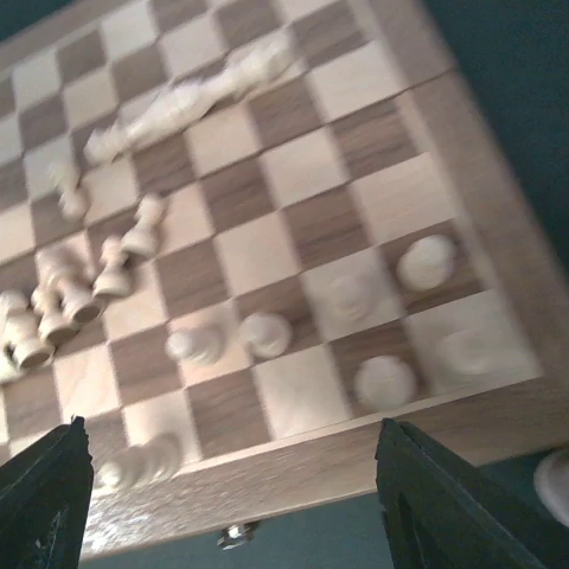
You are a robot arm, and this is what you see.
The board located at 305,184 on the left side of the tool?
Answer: no
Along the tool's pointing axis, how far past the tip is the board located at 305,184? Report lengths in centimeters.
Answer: 12
